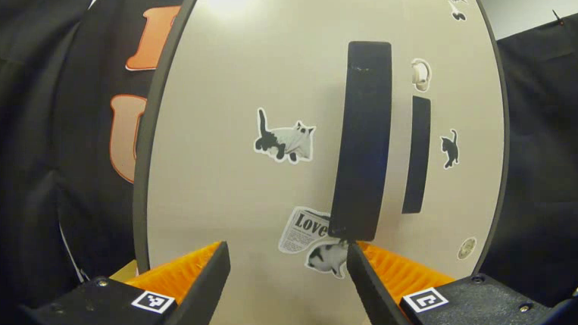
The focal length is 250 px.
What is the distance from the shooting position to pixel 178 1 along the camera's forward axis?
60.5 cm

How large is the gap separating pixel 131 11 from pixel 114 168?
0.638 m

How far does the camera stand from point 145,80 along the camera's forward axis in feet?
1.955

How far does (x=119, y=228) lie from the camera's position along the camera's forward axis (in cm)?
61.7

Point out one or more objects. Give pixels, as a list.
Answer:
- long dark handle (363, 139)

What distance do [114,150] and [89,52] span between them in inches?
16.07

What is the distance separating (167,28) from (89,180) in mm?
617

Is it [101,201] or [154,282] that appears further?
[101,201]

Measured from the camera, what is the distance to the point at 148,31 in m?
0.590

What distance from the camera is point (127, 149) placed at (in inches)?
23.30

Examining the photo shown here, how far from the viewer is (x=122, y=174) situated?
0.597 metres

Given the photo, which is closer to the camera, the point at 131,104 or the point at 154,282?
the point at 154,282

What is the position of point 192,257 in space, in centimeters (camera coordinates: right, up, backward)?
(-5.8, -6.8, -13.1)

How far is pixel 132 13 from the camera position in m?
0.577

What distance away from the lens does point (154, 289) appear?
90 millimetres

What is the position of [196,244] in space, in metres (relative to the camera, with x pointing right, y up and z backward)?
(-0.087, -0.092, -0.211)

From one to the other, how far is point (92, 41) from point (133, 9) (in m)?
0.208
